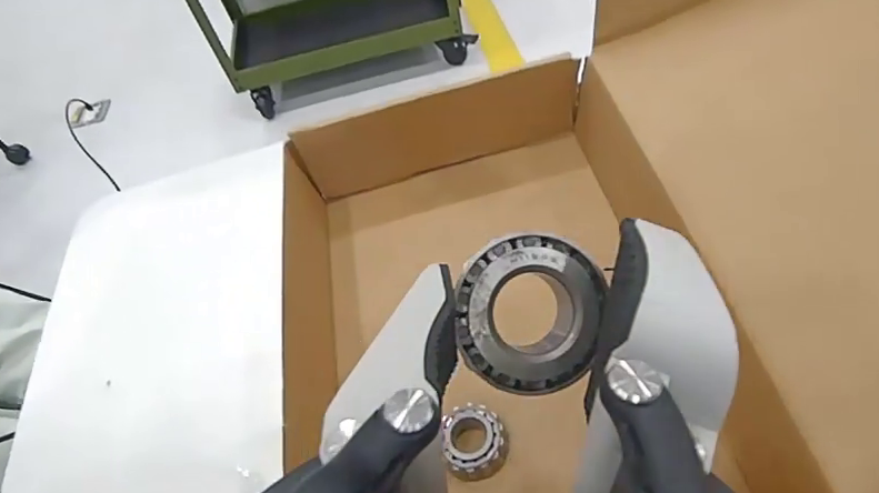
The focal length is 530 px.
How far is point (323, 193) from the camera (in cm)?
39.7
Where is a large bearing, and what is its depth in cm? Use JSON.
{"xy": [538, 368], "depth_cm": 12.5}
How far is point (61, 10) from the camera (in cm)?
214.9
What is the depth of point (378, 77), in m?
1.552
